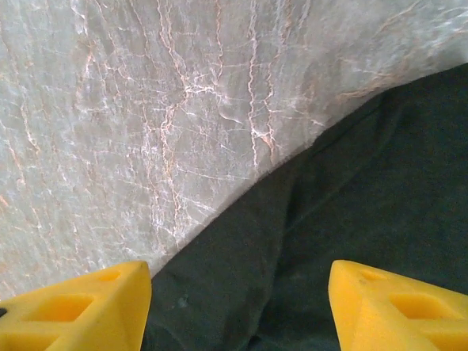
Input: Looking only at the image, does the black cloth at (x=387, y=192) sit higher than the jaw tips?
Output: yes
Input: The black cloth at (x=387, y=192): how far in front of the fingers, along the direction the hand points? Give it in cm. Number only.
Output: 5.3
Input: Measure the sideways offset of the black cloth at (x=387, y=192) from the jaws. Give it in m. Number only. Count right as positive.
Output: +0.069
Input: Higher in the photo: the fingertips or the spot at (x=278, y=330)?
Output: the fingertips
